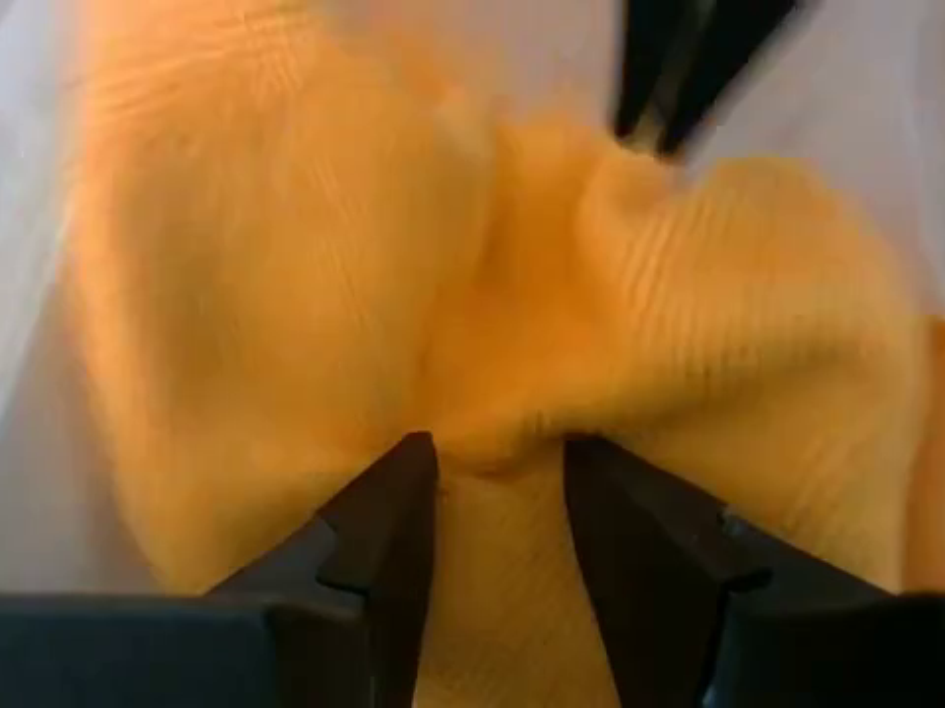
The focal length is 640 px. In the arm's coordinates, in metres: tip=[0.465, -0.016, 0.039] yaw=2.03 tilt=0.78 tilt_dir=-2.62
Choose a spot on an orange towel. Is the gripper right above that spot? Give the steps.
Orange towel: pixel (491, 402)
Spot straight below the gripper: (497, 471)
Gap right in the image ≈ 0.000 m
Gap up in the image ≈ 0.011 m
Image right, in the arm's axes = (cos(yaw), sin(yaw)) = (cos(2.03), sin(2.03)) = (-0.443, 0.896)
Image up, in the arm's axes = (-sin(yaw), cos(yaw)) = (-0.896, -0.443)
Move = gap right × image right + gap up × image up = 0.000 × (-0.443, 0.896) + 0.011 × (-0.896, -0.443) = (-0.010, -0.005) m
New position = tip + move = (0.465, -0.016) + (-0.010, -0.005) = (0.455, -0.021) m
Length of the move = √((-0.010)² + (-0.005)²) = 0.011 m
Lined up (within 0.02 m)? 0.011 < 0.02, so yes
